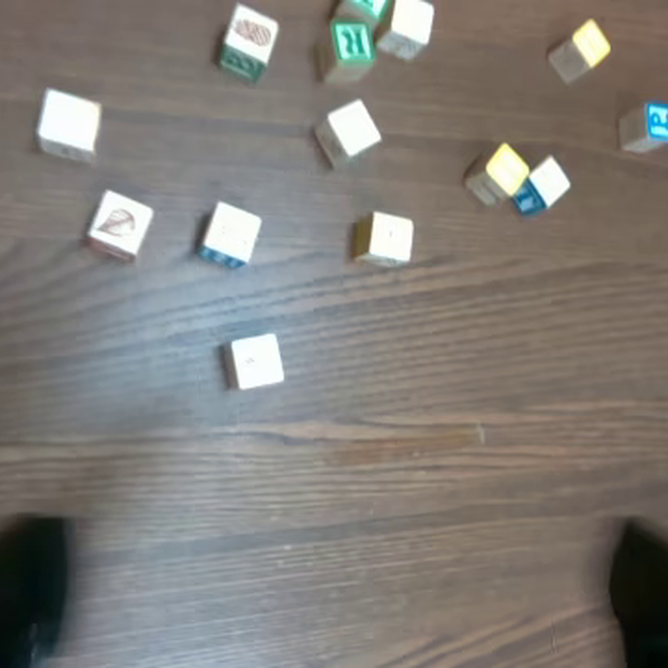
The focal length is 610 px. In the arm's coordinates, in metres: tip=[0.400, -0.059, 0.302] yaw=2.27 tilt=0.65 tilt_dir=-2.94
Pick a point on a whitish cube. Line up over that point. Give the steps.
Whitish cube: pixel (232, 231)
Where the gripper would land: (148, 433)
Error right in the picture: about 0.044 m
Error up in the picture: about 0.129 m
Picture right, in the arm's axes = (cos(yaw), sin(yaw)) = (cos(2.27), sin(2.27)) = (-0.644, 0.765)
Picture up, in the arm's axes = (-sin(yaw), cos(yaw)) = (-0.765, -0.644)
Move = error right * picture right + error up * picture up = 0.044 * (-0.644, 0.765) + 0.129 * (-0.765, -0.644) = (-0.127, -0.049) m
New position = tip + move = (0.400, -0.059) + (-0.127, -0.049) = (0.273, -0.108) m
Distance to move = sqrt((-0.127)^2 + (-0.049)^2) = 0.136 m
Lined up to begin with (within 0.02 m)? 0.136 >= 0.02, so no
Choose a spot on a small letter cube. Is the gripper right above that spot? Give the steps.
Small letter cube: pixel (121, 221)
Where the gripper would land: (148, 433)
Error right in the picture: about -0.023 m
Error up in the picture: about 0.128 m
Picture right, in the arm's axes = (cos(yaw), sin(yaw)) = (cos(2.27), sin(2.27)) = (-0.644, 0.765)
Picture up, in the arm's axes = (-sin(yaw), cos(yaw)) = (-0.765, -0.644)
Move = error right * picture right + error up * picture up = -0.023 * (-0.644, 0.765) + 0.128 * (-0.765, -0.644) = (-0.083, -0.100) m
New position = tip + move = (0.400, -0.059) + (-0.083, -0.100) = (0.317, -0.159) m
Distance to move = sqrt((-0.083)^2 + (-0.100)^2) = 0.130 m
Lined up (within 0.02 m)? 0.130 >= 0.02, so no
